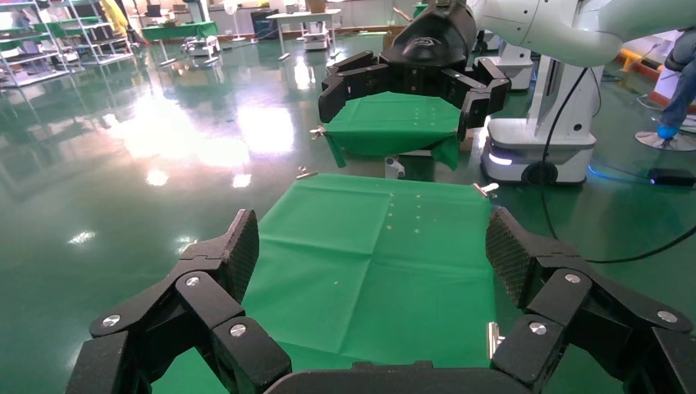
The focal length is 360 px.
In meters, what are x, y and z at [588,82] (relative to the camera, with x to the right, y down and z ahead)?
(1.075, -0.535, 1.591)

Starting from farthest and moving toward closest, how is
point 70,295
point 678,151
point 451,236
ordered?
point 678,151
point 70,295
point 451,236

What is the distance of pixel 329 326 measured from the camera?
2.225ft

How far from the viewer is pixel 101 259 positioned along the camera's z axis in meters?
1.71

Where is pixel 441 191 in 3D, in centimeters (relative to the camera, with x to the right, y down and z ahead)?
(27.5, -2.9, 106.6)

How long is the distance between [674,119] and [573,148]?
103.9 cm

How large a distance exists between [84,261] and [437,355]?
179.3 centimetres

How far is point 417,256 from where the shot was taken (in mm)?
836

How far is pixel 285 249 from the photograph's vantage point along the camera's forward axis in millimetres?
862

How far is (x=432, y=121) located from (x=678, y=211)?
1.27 metres

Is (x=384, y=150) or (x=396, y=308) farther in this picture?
(x=384, y=150)

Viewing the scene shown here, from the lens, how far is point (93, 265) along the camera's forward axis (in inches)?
66.23

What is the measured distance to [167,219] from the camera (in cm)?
199.6

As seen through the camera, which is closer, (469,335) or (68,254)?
(469,335)

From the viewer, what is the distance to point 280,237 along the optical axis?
902mm

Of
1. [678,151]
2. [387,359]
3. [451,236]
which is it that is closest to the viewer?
[387,359]

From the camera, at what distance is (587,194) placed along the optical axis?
182.6 centimetres

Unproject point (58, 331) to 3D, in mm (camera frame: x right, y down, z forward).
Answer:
(-1123, 503, 1369)

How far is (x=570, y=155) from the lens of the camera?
177.4 centimetres

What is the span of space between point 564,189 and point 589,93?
49.8 cm

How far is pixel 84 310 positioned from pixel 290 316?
4.109 feet

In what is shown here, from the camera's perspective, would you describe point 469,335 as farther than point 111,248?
No

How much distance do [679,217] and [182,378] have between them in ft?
6.99
